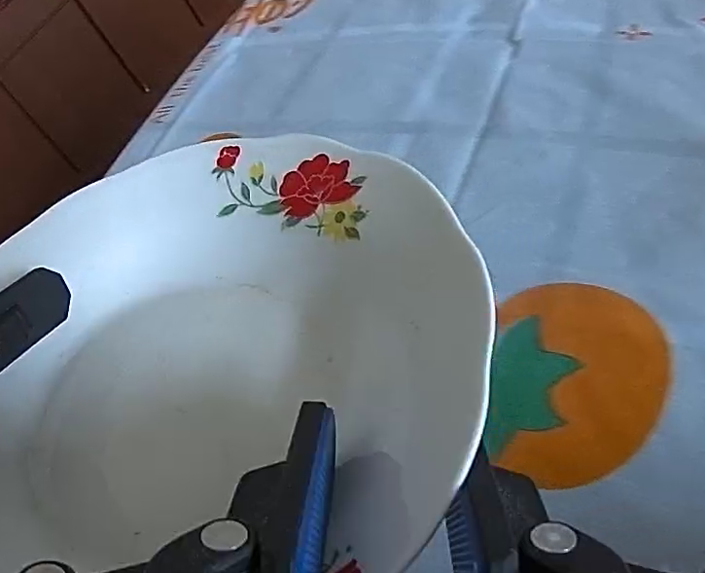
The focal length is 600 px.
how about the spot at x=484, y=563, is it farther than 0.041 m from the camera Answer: yes
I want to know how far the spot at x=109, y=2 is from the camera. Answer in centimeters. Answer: 183.2 cm
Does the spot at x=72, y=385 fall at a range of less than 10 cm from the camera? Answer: no
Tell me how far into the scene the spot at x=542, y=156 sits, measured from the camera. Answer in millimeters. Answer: 293 mm
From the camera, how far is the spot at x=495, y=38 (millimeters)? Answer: 361 mm
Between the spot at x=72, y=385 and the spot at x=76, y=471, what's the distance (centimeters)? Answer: 3.0 cm
